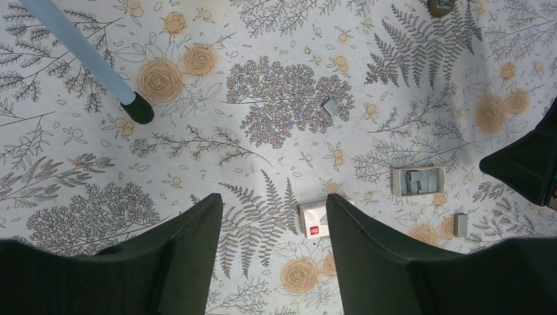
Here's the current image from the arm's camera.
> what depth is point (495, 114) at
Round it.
roughly 33 centimetres
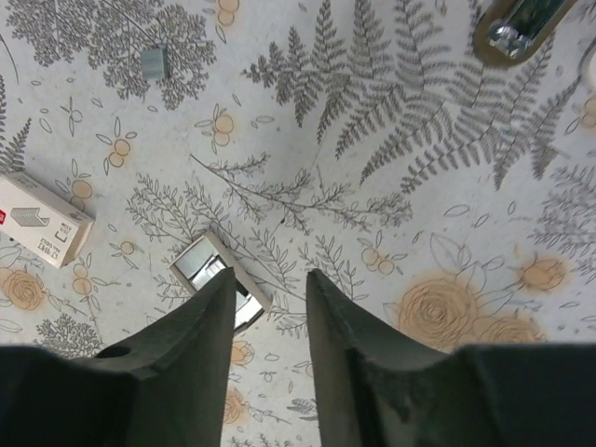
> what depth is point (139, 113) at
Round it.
roughly 22 centimetres
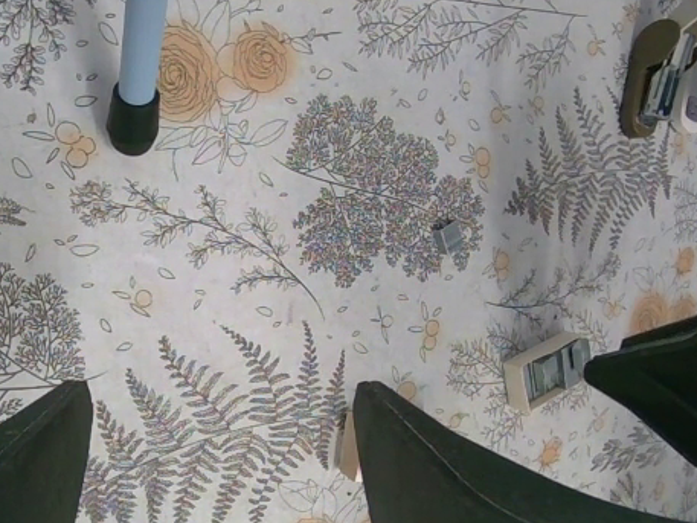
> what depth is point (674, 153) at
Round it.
roughly 48 centimetres
